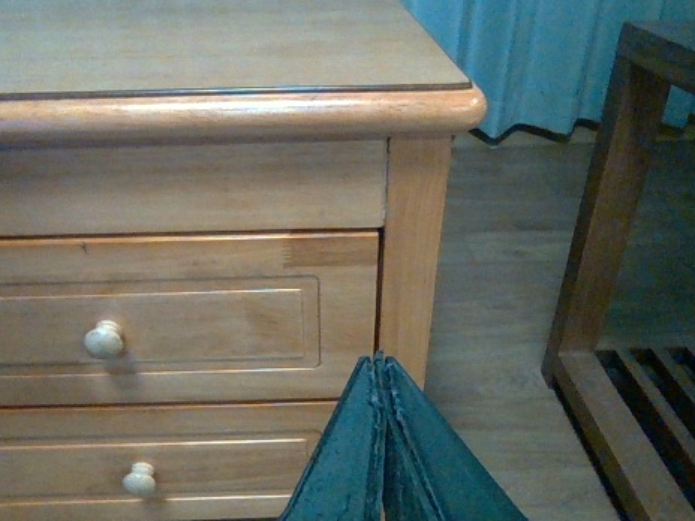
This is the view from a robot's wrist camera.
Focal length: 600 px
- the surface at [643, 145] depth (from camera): 63.8 cm
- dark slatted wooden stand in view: Yes
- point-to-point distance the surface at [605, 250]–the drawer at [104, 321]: 56.4 cm
